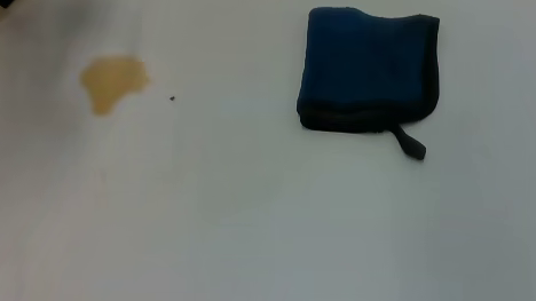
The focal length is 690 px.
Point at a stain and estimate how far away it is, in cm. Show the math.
Location: (110, 78)
Edges: (89, 96), (139, 61)
Span in pixels = sqrt((139 - 89)^2 + (96 - 61)^2) = 61 px
Real span ≈ 5.0 cm
Distance from the camera = focal length * real span / span in pixels = 690 * 5.0 / 61 = 56.6 cm
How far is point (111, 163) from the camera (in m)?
0.544
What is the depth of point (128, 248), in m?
0.509
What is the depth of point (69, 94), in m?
0.577
